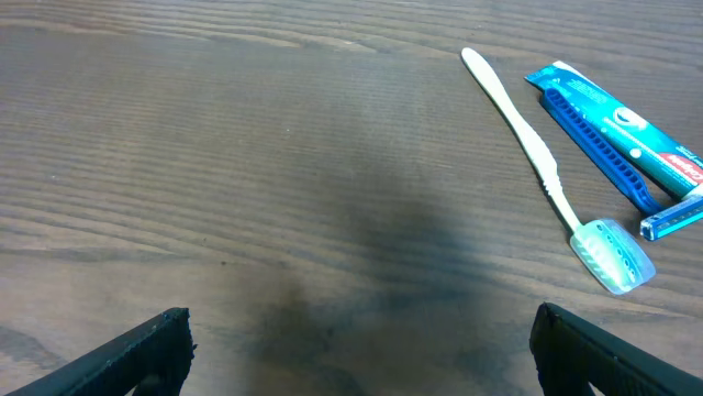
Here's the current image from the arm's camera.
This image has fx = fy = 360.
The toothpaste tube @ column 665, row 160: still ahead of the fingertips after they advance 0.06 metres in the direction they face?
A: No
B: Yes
B
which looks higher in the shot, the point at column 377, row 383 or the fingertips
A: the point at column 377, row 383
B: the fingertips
B
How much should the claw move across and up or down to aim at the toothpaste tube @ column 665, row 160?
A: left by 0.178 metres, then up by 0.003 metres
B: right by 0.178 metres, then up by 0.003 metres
B
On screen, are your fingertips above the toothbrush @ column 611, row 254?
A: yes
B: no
B
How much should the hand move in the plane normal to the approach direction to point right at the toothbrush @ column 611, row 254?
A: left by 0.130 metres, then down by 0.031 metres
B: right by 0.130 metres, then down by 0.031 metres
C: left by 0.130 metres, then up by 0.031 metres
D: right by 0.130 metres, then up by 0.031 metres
B
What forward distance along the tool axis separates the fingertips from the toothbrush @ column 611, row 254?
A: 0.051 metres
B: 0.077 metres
B
